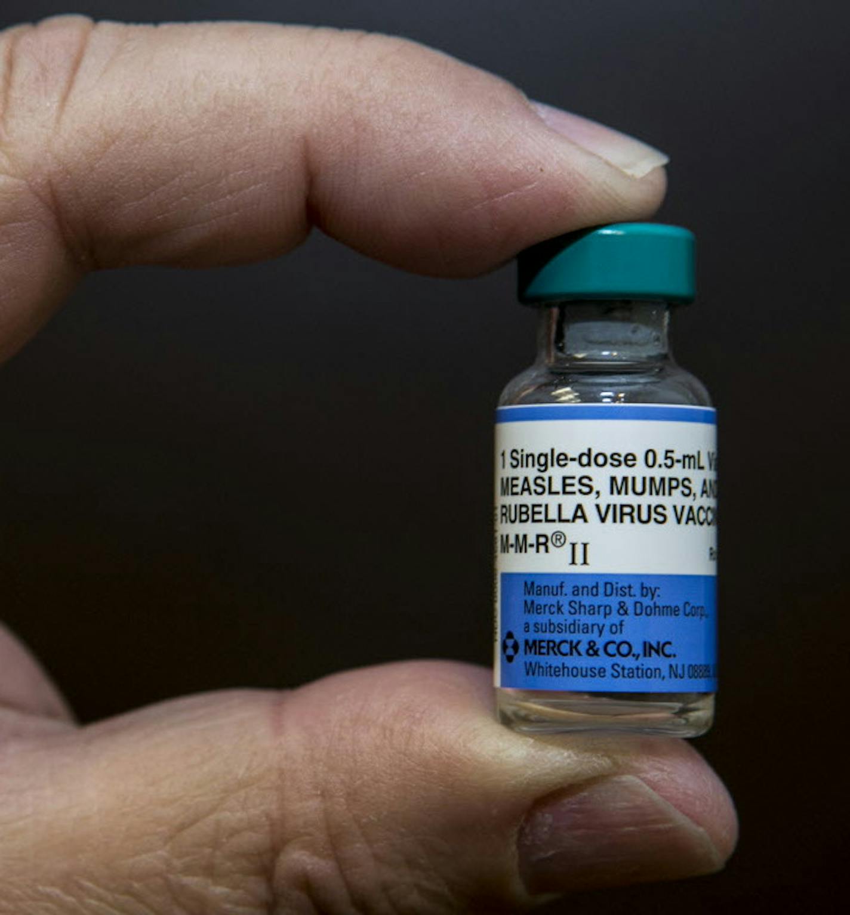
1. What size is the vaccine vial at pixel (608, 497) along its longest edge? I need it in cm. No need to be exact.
4 centimeters
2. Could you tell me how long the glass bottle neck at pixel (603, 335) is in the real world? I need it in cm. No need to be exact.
1 centimeter
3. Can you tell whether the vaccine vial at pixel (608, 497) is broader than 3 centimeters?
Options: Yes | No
No
